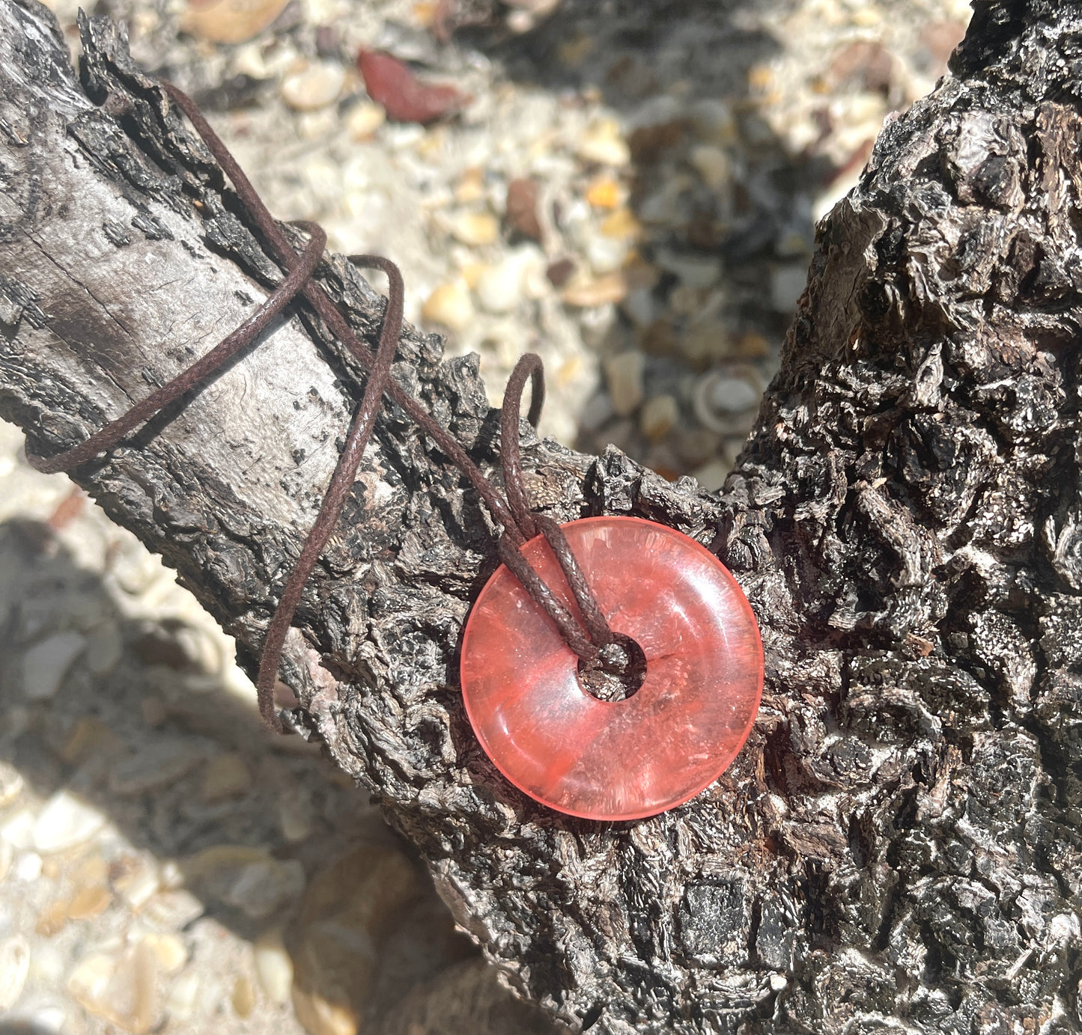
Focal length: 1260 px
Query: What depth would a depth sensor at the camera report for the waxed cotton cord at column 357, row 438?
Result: 16.4 cm
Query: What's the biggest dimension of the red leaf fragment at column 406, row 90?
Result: 2.4 cm
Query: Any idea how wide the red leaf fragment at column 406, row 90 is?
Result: 1.1 cm
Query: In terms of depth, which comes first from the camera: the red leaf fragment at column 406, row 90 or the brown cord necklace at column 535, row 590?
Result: the brown cord necklace
